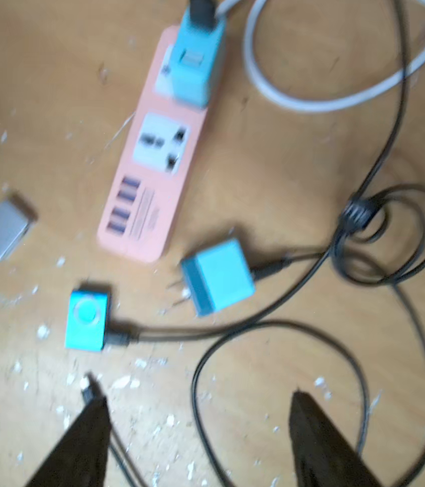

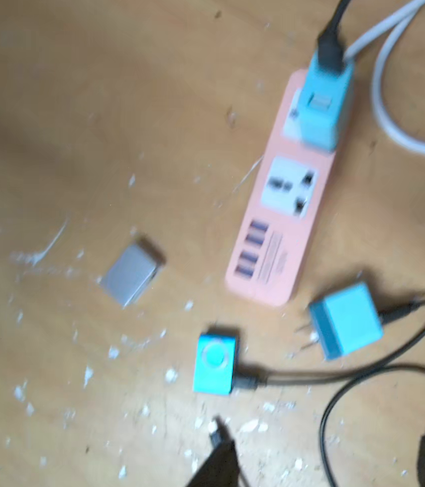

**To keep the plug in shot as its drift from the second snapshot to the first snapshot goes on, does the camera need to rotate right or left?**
Left

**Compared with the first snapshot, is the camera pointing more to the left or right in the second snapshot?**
Left

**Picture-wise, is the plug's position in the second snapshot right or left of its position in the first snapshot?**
Right

